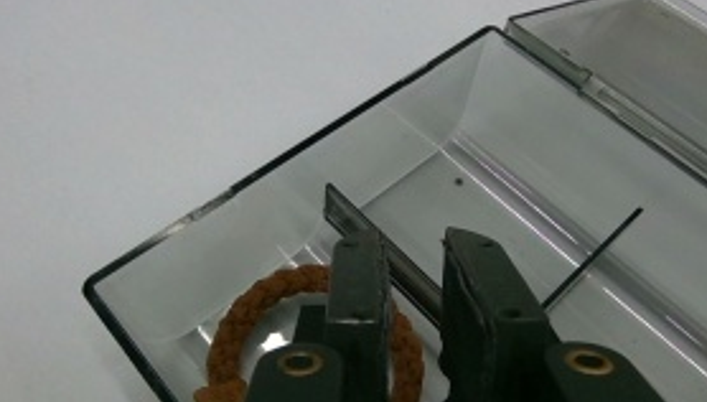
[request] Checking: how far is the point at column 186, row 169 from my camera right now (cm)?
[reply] 17.7 cm.
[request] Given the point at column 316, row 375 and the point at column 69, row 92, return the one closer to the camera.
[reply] The point at column 316, row 375.
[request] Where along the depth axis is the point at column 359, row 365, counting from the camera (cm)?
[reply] 7.2 cm.
